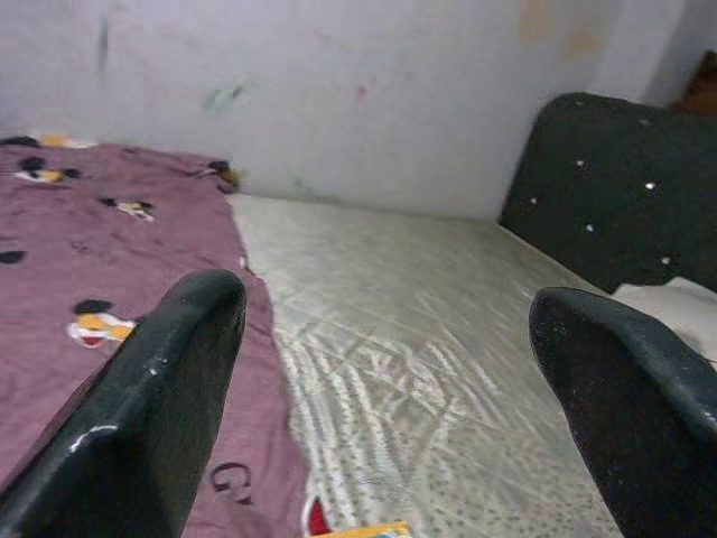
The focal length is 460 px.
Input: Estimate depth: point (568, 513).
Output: About 58.9cm.
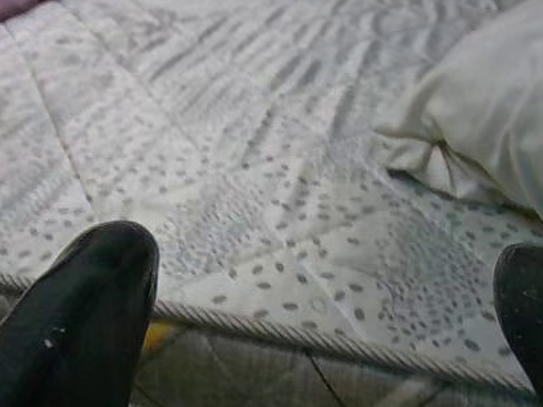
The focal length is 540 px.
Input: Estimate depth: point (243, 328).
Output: About 29.9cm.
